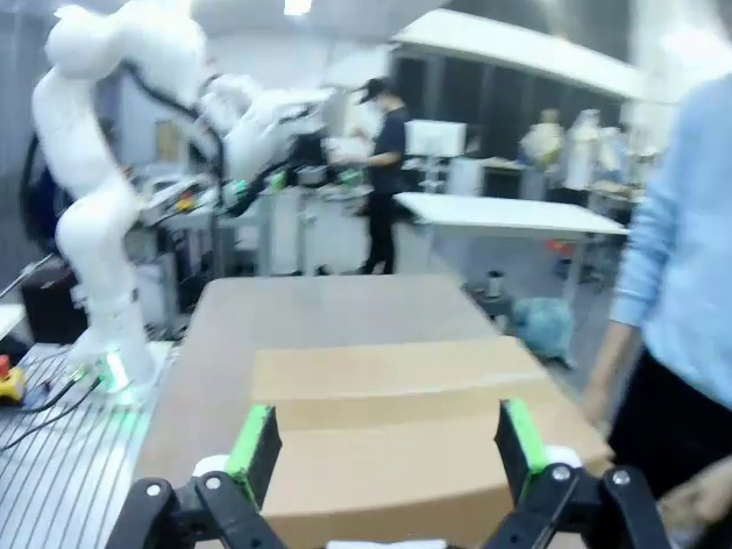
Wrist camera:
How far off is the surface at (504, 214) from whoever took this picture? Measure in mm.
The surface at (504, 214) has a depth from the camera of 1837mm.

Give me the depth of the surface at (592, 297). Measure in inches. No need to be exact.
Along the camera's viewing axis, the surface at (592, 297) is 122in out.

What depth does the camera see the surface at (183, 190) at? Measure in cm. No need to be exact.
The surface at (183, 190) appears at a camera distance of 238cm.

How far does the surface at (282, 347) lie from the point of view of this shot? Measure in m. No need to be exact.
Relative to the camera, the surface at (282, 347) sits at a depth of 0.70m.

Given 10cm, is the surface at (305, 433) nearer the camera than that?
Nope

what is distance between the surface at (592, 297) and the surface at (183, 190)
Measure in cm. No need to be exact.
The surface at (183, 190) lies at a distance from the surface at (592, 297) of about 314cm.

